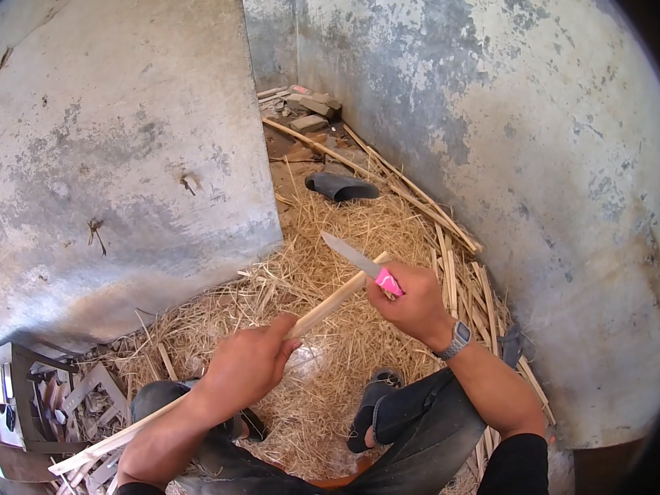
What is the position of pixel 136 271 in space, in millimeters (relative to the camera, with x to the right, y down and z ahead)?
(-543, 69, 565)

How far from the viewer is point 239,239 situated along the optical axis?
28.11 inches

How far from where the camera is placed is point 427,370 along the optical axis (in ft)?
2.42

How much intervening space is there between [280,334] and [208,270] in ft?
1.89

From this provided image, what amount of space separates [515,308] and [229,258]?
1.09 meters

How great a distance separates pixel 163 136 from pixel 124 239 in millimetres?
290

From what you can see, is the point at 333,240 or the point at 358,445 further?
the point at 358,445

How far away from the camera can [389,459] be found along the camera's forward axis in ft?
1.21

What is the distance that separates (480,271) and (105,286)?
4.284 feet

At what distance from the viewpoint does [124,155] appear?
0.33 m

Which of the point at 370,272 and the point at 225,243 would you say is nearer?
the point at 370,272

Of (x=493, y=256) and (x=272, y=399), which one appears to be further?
(x=493, y=256)

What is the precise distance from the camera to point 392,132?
111.1 cm

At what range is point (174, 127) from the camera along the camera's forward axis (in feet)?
1.15

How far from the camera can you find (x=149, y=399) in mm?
261

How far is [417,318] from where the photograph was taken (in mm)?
299

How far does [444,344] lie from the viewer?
0.30 meters

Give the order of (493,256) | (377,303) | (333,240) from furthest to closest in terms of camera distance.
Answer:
1. (493,256)
2. (377,303)
3. (333,240)

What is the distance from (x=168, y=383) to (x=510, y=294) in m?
1.09

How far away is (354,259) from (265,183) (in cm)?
40.0

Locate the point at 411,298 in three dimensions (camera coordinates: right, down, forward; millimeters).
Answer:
(100, 61, 297)

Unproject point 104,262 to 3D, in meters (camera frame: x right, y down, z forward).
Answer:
(-0.572, 0.039, 0.462)

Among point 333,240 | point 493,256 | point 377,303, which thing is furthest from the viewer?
point 493,256
